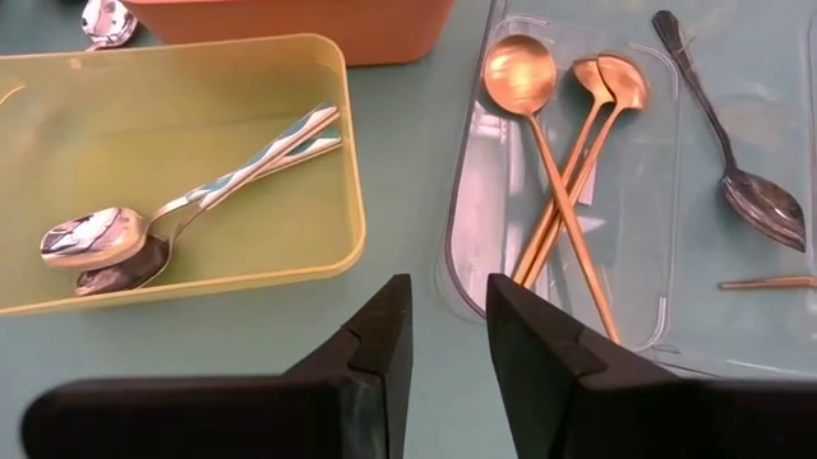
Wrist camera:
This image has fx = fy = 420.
Question: fingertips to the dark black metal spoon @ (x=761, y=202) under 20 cm?
Answer: no

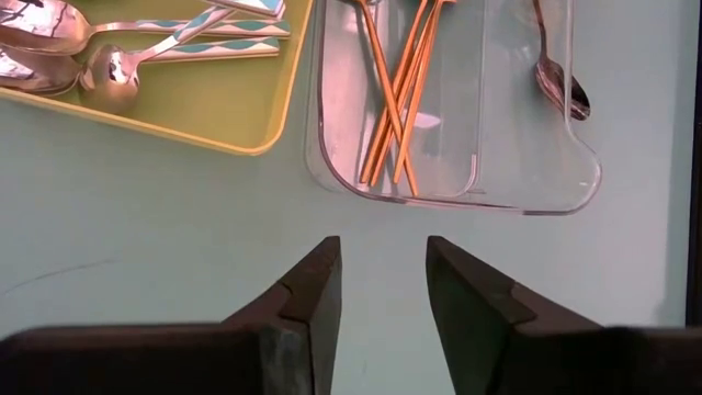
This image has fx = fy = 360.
Question: fingertips to the yellow tray @ (x=213, y=103) under 13 cm?
Answer: no

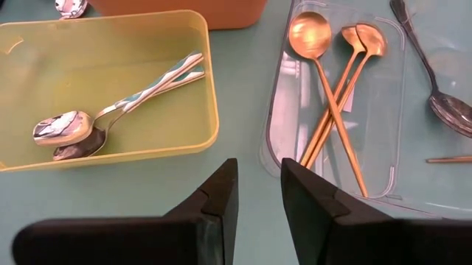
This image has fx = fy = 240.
Question: fingertips to the shimmering handle @ (x=187, y=63) under 20 cm?
Answer: yes

